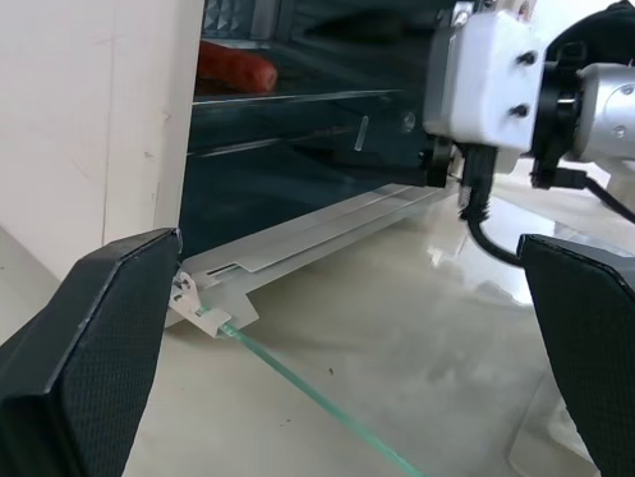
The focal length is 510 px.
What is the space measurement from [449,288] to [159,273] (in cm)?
22.6

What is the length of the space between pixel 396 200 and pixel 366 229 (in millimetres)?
50

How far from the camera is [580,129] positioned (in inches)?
9.04

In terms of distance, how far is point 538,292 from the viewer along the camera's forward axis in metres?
0.094

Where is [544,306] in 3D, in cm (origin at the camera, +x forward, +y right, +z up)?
(9.1, 4.1, -1.2)

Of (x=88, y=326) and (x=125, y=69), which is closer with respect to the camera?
(x=88, y=326)

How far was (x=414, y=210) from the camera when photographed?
300 mm

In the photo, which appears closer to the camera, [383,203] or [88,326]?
[88,326]

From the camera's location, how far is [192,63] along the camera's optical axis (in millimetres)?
137

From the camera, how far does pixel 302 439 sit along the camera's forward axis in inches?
7.23

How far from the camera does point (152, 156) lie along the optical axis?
0.147 meters

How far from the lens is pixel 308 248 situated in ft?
0.714

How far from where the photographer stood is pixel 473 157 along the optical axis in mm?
224

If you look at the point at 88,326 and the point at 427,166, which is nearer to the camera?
the point at 88,326

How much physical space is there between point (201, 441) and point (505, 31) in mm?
188

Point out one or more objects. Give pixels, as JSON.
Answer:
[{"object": "sausage tray", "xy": [288, 96]}]

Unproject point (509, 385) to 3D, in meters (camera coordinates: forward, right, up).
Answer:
(0.231, 0.087, -0.066)
